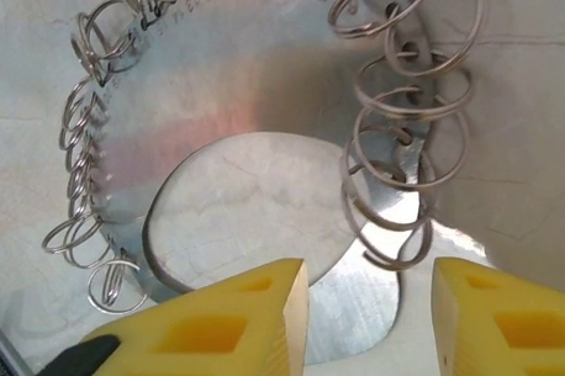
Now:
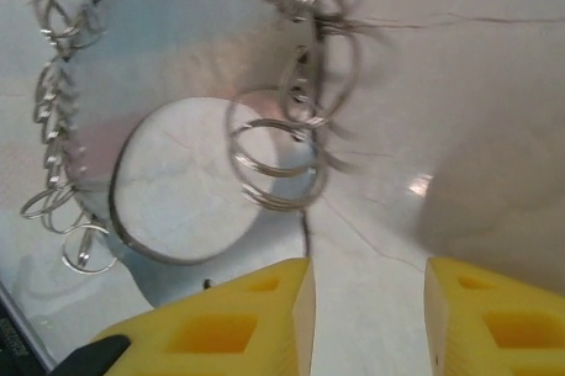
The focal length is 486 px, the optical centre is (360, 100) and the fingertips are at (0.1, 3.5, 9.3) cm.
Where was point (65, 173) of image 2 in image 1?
[90, 202]
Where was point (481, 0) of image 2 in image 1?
out of view
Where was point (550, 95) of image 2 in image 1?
out of view
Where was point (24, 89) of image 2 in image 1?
[41, 112]
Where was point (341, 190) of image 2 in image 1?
[456, 221]
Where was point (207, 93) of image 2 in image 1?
[282, 127]
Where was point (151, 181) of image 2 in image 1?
[200, 211]
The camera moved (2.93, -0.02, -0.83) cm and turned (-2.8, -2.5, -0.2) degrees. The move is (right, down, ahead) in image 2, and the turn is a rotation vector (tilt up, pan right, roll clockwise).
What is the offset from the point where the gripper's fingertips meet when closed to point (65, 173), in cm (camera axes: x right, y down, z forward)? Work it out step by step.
In image 1: (90, 202)
Lens distortion: small
Without the rotation = (90, 202) rotated by (2.8, 2.5, 0.2) degrees = (119, 175)
Parallax in x = 119 - 65 = 54 px
Pixels from centre = 119 - 360 = -241 px
Depth = (focal length * move right - pixels from centre * move ahead) / parallax = (486 * 2.93 - (-241) * (-0.83)) / 54 = (1423.98 - 200.03) / 54 = 1223.95 / 54 = 22.7 cm
Right of the camera = (x - centre x) * depth / focal length = (65 - 360) * 22.7 / 486 = -13.8 cm
Down from the camera = (y - centre y) * depth / focal length = (173 - 100) * 22.7 / 486 = 3.4 cm
From the fingertips = (right, down, depth) - fingertips = (-13.8, 3.4, 22.7) - (0.1, 3.5, 9.3) = (-13.9, -0.1, 13.4) cm
Is that point where the fingertips would close? no
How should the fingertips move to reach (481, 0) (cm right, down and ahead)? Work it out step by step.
In image 1: out of view, so can't triangulate
Estimated depth ~ 8.2 cm
Right of the camera = (x - centre x) * depth / focal length = (481 - 360) * 8.2 / 486 = 2.0 cm
Down from the camera = (y - centre y) * depth / focal length = (0 - 100) * 8.2 / 486 = -1.7 cm
From the fingertips = (right, down, depth) - fingertips = (2.0, -1.7, 8.2) - (0.1, 3.5, 9.3) = (1.9, -5.2, -1.1) cm
Is that point where the fingertips would close? no
